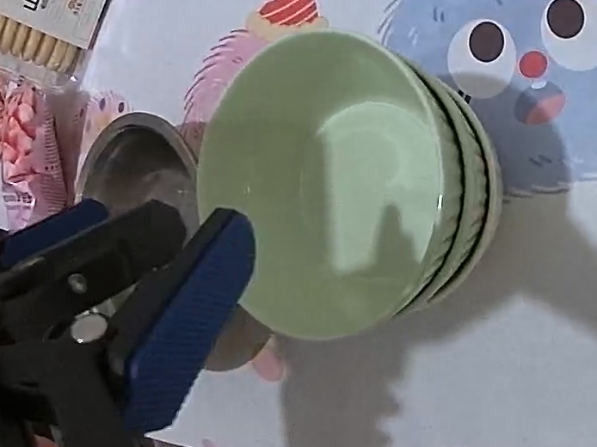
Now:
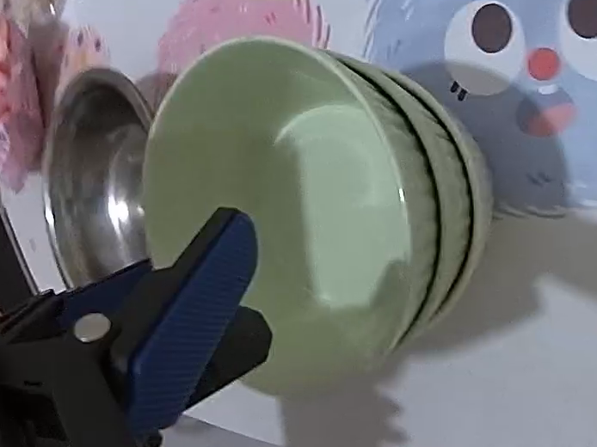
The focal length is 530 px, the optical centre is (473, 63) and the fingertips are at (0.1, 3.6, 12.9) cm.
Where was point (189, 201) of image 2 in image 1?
[243, 190]
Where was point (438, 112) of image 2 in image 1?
[458, 102]
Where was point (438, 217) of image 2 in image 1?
[462, 187]
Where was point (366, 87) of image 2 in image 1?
[410, 70]
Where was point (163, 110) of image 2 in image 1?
[215, 113]
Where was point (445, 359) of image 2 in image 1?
[466, 342]
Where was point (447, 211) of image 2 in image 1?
[470, 183]
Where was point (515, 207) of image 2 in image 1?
[521, 188]
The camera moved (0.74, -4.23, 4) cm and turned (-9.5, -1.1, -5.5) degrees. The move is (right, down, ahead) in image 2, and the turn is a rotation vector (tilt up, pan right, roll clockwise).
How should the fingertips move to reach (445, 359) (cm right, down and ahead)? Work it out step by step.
Match in image 1: (466, 342)
Lens distortion: significant, but it mostly cancels in the depth
Corrected for the turn = (466, 342) rotated by (9.5, 1.1, 5.5) degrees = (455, 237)
Shift in y = 237 - 359 = -122 px
Pixels from centre = 237 - 63 = 174 px
Depth = (focal length * move down - pixels from centre * move ahead) / shift = (530 * (-4.23) - 174 * 4) / (-122) = (-2241.9 - 696) / (-122) = -2937.9 / (-122) = 24.1 cm
Right of the camera ≈ -1.4 cm
Down from the camera ≈ 15.2 cm
Offset = (right, down, depth) - fingertips = (-1.4, 15.2, 24.1) - (0.1, 3.6, 12.9) = (-1.5, 11.6, 11.2) cm
Between the fingers? no
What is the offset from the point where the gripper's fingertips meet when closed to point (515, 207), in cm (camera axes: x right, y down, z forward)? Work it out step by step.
Match in image 1: (521, 188)
Lens distortion: small
Corrected for the turn = (521, 188) rotated by (9.5, 1.1, 5.5) degrees = (522, 103)
Shift in y = 103 - 207 = -104 px
Pixels from centre = 103 - 63 = 40 px
Depth = (focal length * move down - pixels from centre * move ahead) / shift = (530 * (-4.23) - 40 * 4) / (-104) = (-2241.9 - 160) / (-104) = -2401.9 / (-104) = 23.1 cm
Right of the camera ≈ 1.9 cm
Down from the camera ≈ 6.5 cm
Offset = (right, down, depth) - fingertips = (1.9, 6.5, 23.1) - (0.1, 3.6, 12.9) = (1.8, 2.9, 10.2) cm
Between the fingers? no
